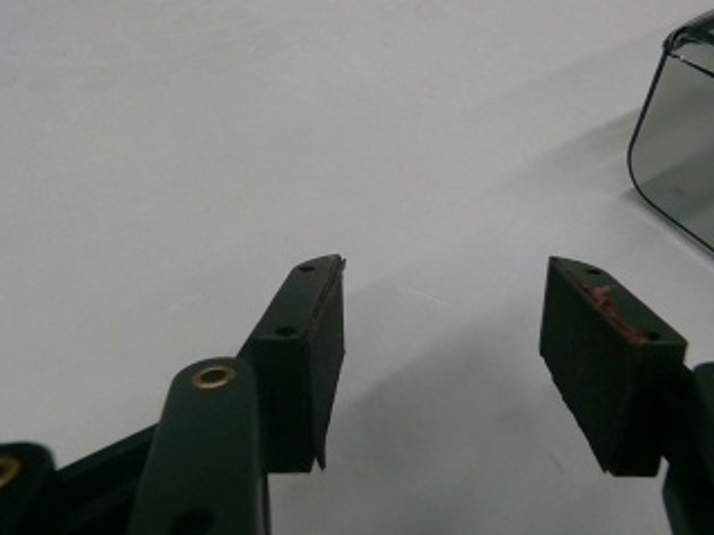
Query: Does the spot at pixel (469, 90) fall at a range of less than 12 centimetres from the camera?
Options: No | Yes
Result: No
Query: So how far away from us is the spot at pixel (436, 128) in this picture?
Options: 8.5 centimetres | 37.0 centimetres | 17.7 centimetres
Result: 17.7 centimetres
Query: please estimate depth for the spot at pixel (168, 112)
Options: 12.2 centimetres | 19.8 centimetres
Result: 19.8 centimetres
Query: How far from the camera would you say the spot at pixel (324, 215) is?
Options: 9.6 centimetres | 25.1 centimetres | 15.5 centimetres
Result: 15.5 centimetres
